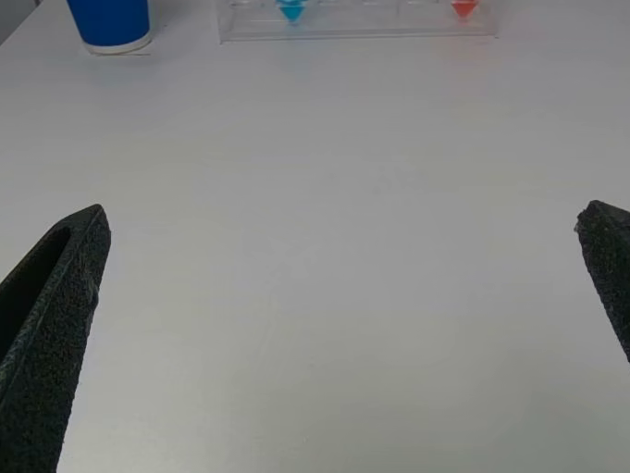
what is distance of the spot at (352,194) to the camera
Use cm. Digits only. 35.2
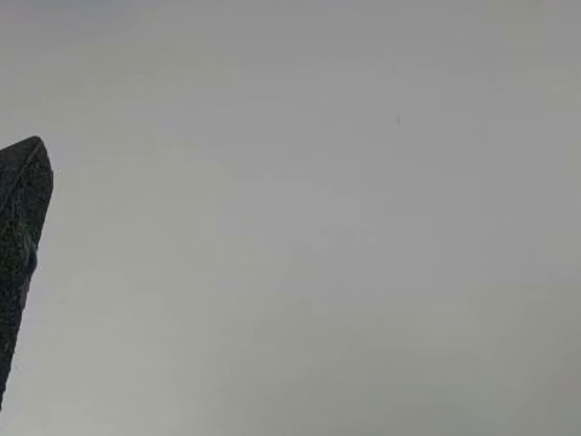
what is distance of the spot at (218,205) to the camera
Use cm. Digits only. 31.9
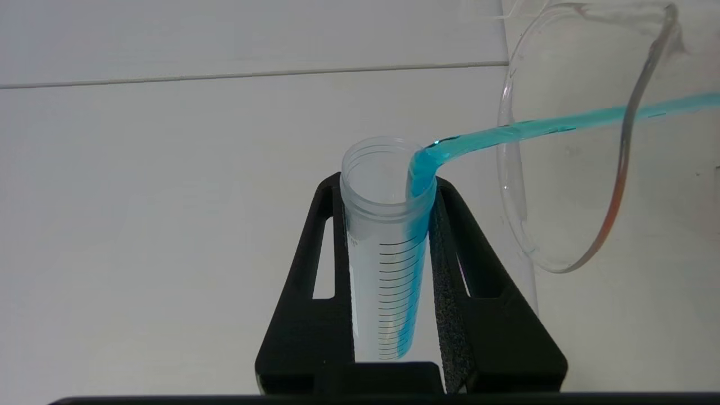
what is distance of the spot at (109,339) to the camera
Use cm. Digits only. 36.3
